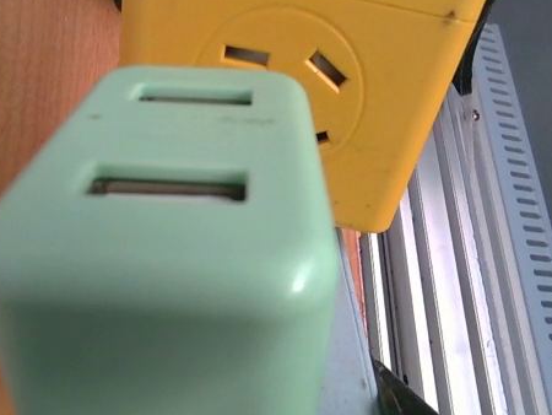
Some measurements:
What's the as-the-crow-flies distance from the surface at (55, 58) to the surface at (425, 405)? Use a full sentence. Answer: Between the surface at (55, 58) and the surface at (425, 405), the distance is 28.5cm.
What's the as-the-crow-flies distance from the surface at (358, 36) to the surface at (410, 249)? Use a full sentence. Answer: Between the surface at (358, 36) and the surface at (410, 249), the distance is 25.8cm.
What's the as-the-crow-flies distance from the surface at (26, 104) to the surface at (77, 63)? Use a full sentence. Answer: Between the surface at (26, 104) and the surface at (77, 63), the distance is 4.3cm.
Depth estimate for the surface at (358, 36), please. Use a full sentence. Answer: In camera coordinates, the surface at (358, 36) has a depth of 8.1cm.
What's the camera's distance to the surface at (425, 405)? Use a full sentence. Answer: The depth at the surface at (425, 405) is 7.3cm.
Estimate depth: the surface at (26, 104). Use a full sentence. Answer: In camera coordinates, the surface at (26, 104) has a depth of 26.2cm.
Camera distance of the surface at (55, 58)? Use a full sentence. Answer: In camera coordinates, the surface at (55, 58) has a depth of 28.0cm.
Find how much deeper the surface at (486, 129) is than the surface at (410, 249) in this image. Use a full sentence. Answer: The front-to-back separation from the surface at (410, 249) back to the surface at (486, 129) is 6.7cm.
